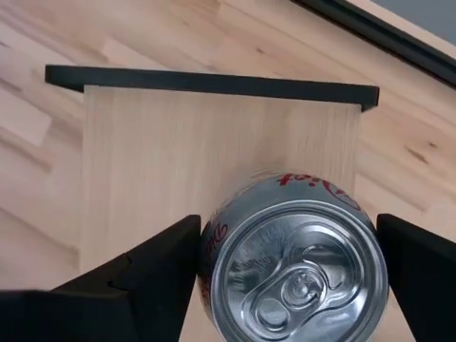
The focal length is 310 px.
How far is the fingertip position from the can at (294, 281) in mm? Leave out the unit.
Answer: 24
